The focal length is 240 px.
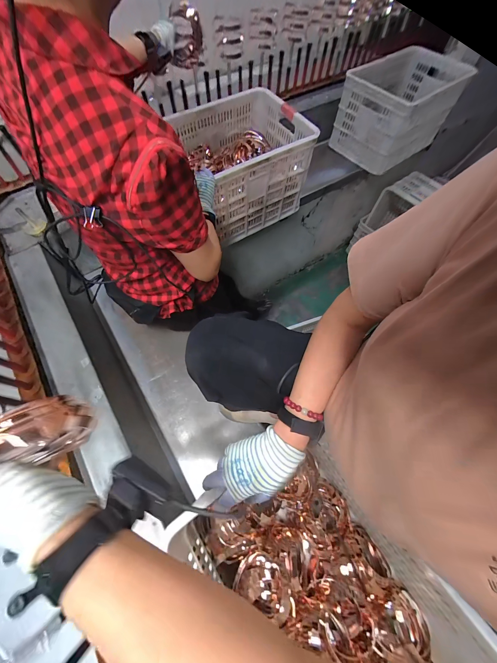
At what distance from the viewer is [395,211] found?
130.1 centimetres

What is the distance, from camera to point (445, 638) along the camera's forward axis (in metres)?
0.494

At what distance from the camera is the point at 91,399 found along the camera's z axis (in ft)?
1.806

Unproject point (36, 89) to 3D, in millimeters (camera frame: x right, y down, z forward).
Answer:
(-273, -312, 313)

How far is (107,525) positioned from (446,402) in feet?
0.962

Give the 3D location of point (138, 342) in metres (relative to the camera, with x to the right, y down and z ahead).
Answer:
(-0.350, 0.036, 0.776)

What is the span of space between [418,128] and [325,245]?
605 mm

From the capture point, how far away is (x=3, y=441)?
0.697 ft

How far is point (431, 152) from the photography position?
3.945ft

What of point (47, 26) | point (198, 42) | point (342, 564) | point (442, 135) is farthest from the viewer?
point (442, 135)

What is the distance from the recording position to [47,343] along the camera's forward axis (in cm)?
60.5

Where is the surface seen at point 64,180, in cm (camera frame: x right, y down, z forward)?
(-27.7, -22.7, 36.5)

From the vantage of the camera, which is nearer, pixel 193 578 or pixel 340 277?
pixel 193 578

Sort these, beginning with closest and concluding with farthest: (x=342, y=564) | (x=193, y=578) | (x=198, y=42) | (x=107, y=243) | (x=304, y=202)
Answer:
1. (x=193, y=578)
2. (x=107, y=243)
3. (x=342, y=564)
4. (x=198, y=42)
5. (x=304, y=202)

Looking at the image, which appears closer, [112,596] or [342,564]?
[112,596]

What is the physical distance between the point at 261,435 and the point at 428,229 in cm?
36.1

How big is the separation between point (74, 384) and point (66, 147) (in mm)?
469

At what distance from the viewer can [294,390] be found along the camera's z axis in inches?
15.69

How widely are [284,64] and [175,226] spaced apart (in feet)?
3.056

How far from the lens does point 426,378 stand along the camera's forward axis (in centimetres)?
19.5

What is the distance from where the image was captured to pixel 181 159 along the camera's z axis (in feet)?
1.149

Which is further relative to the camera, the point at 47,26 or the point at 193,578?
the point at 47,26

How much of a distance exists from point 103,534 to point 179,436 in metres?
0.506
